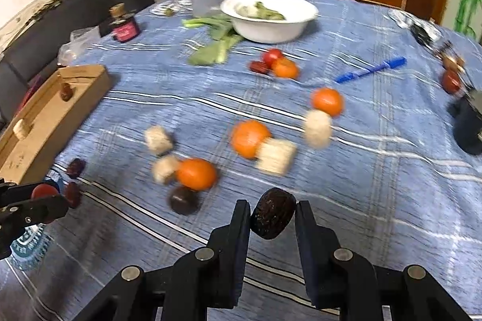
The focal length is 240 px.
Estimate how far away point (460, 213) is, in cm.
16.8
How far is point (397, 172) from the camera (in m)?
0.21
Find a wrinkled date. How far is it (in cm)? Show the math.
Pixel: (273, 214)
Opposite edges: (259, 236), (286, 191)
Size in the image = sqrt((286 - 259)^2 + (236 - 191)^2) = 52 px
Physical size ≈ 2.6 cm
Distance from the camera = focal length * physical size / size in the image = 240 * 2.6 / 52 = 12.0 cm
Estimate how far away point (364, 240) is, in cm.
17.4
